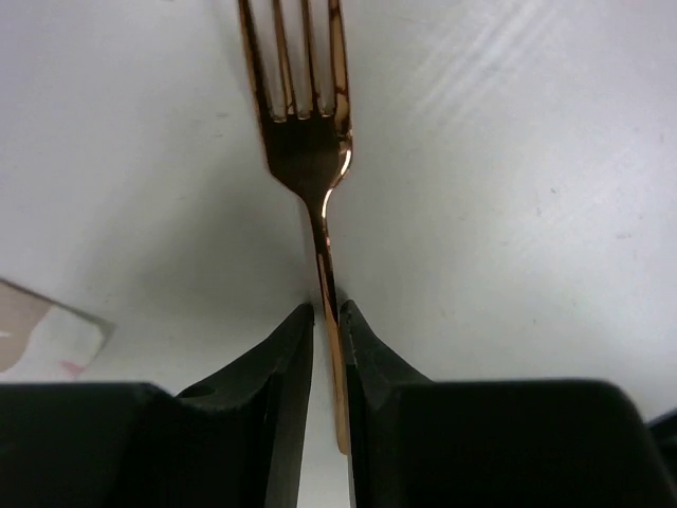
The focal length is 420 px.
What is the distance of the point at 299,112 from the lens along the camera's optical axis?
107 millimetres

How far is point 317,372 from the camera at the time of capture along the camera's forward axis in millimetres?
174

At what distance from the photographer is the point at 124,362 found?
0.508 feet

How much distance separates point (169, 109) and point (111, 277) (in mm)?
59

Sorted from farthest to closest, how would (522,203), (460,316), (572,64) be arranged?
(460,316)
(522,203)
(572,64)

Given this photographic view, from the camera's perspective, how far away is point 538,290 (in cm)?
16.1

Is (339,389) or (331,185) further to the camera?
(339,389)

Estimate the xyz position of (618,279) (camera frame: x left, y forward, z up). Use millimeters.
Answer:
(-109, 163, -9)

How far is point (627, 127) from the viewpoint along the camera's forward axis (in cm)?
12.4

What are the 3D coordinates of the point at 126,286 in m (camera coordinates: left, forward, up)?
(0.069, 0.134, -0.009)

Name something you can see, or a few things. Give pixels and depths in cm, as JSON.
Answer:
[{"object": "copper fork", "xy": [308, 148], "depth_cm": 11.1}, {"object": "placemat", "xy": [42, 329], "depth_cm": 14.0}]

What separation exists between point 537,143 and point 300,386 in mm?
98

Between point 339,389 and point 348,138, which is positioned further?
point 339,389

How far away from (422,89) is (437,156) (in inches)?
0.79

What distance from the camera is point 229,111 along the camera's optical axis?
0.351ft

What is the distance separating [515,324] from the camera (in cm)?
17.1

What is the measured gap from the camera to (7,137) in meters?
0.103

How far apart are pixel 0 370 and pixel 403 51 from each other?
171 mm
